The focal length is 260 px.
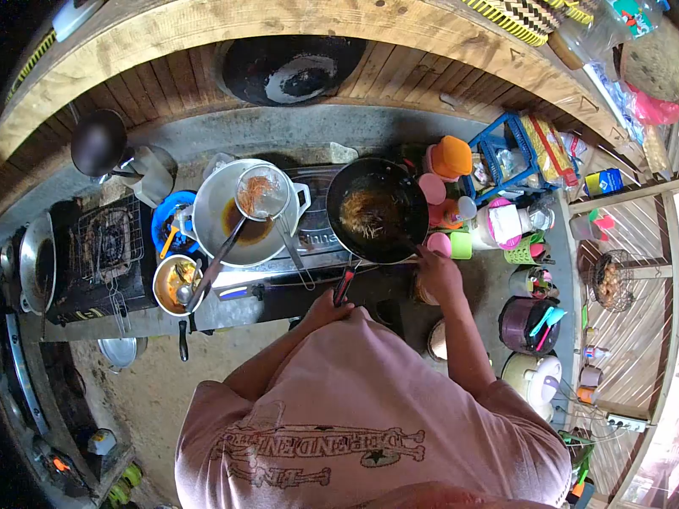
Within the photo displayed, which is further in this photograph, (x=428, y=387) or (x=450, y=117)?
(x=450, y=117)

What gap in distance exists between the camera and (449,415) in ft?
0.792

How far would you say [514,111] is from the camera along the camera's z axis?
69.2 cm

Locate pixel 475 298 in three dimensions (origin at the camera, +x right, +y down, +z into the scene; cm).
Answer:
(63.0, 20.5, 108.2)

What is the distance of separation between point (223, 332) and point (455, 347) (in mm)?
1364

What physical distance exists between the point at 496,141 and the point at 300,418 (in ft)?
3.790

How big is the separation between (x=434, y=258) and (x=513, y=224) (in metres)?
0.583

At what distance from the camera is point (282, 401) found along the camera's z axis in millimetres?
273

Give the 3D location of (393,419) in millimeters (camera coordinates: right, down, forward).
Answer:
(55, 180, 238)

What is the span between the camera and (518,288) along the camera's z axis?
1041 millimetres

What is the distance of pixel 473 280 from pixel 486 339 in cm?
29.7

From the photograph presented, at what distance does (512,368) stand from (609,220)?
2.853 feet

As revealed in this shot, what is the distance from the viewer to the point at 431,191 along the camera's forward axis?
900 millimetres

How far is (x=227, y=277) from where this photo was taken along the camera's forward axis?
0.733m

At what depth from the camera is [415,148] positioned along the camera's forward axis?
1.019 m

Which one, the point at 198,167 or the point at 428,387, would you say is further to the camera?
the point at 198,167

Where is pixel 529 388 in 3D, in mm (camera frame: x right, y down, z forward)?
(830, 599, 811)

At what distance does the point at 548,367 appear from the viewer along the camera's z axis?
80.5 centimetres

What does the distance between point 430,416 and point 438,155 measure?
90.4cm

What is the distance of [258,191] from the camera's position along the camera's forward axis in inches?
26.35

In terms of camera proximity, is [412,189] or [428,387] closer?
[428,387]
